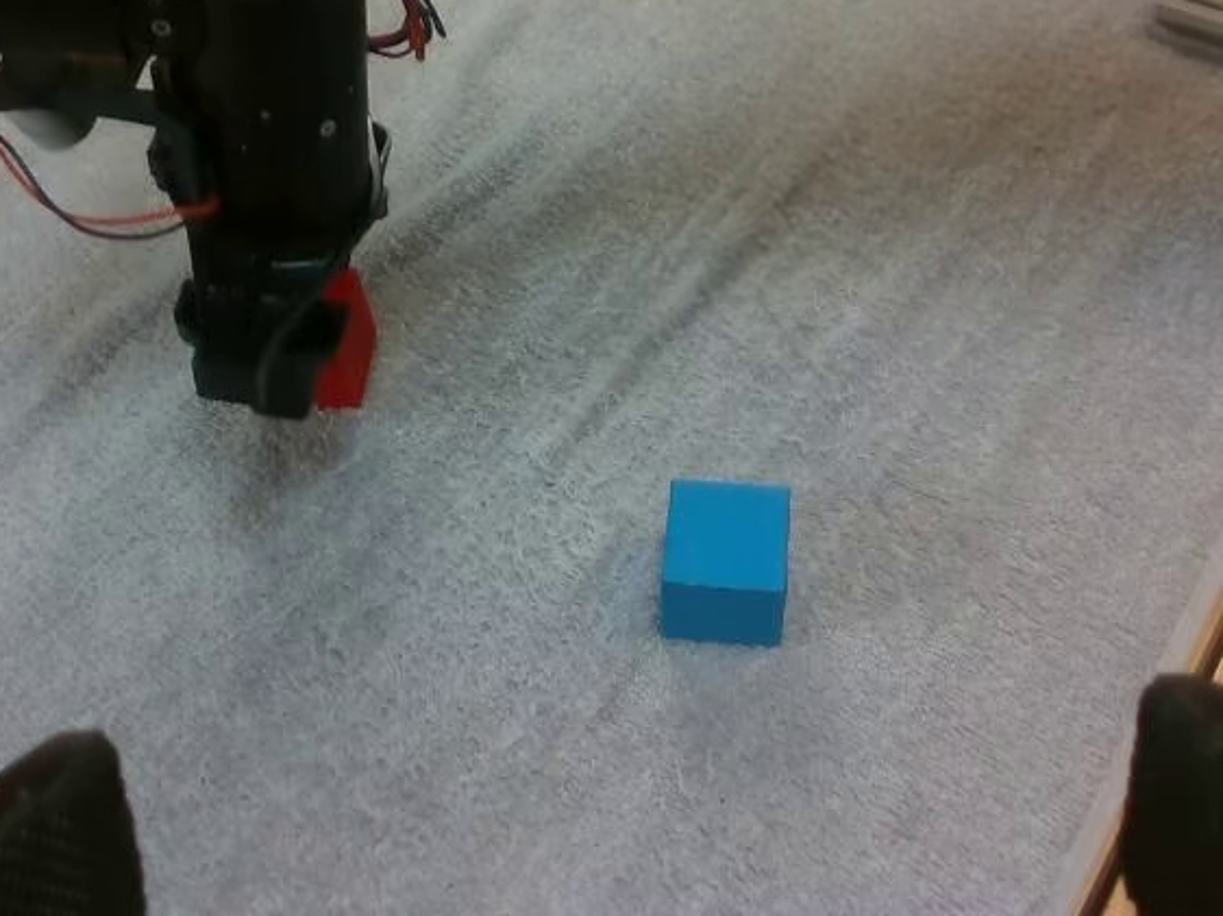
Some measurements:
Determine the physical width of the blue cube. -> Approximately 39 mm
